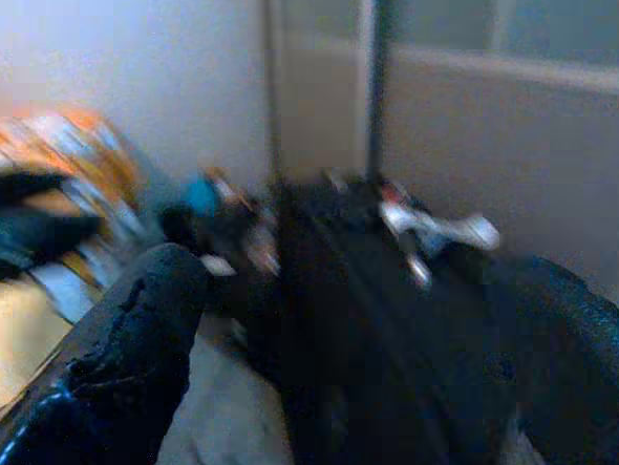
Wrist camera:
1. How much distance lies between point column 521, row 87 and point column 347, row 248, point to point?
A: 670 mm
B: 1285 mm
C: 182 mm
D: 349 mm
D: 349 mm
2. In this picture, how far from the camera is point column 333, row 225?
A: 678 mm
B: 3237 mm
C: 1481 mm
A: 678 mm
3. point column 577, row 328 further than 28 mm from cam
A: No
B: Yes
B: Yes
